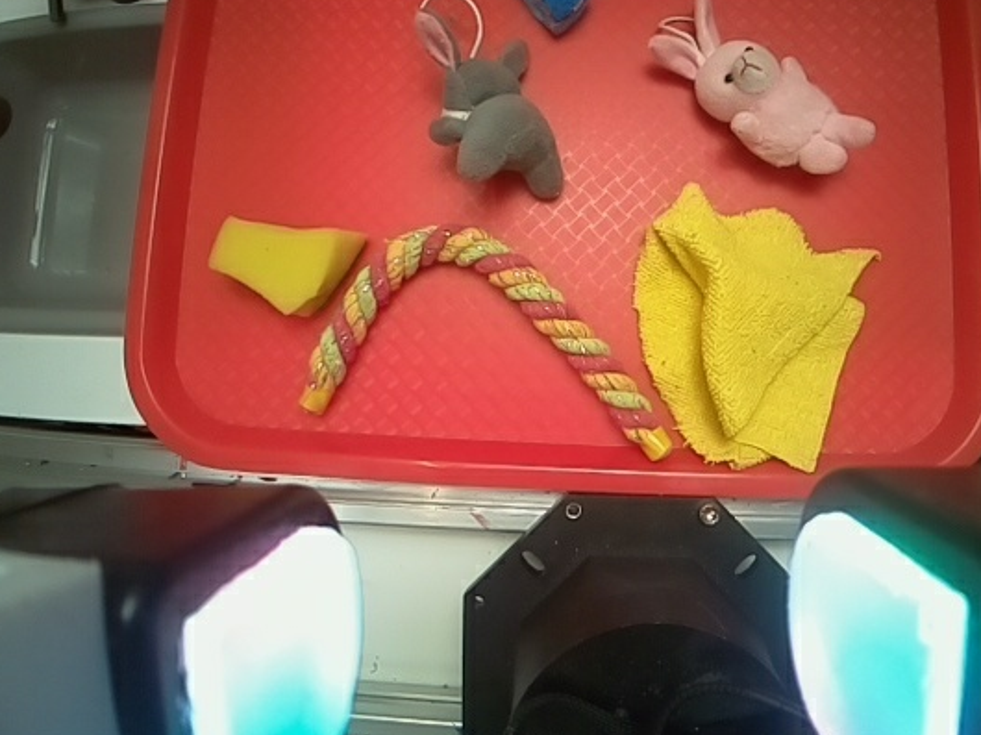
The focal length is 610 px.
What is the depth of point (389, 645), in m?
0.282
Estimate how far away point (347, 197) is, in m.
0.297
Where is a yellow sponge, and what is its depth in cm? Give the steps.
Position in the image: (284, 260)
Edge pixels: (209, 260), (345, 275)
Apparent size = √((345 − 209)² + (275 − 260)²) = 137 px
True size ≈ 6.0 cm
Distance from the camera = focal length × true size / apparent size = 610 × 6.0 / 137 = 26.7 cm
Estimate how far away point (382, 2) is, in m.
0.306
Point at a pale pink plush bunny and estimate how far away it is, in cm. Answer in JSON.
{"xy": [763, 95], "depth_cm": 26.6}
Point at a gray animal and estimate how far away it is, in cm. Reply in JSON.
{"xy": [491, 124], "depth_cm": 25.2}
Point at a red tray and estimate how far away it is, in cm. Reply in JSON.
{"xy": [263, 76], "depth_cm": 30.5}
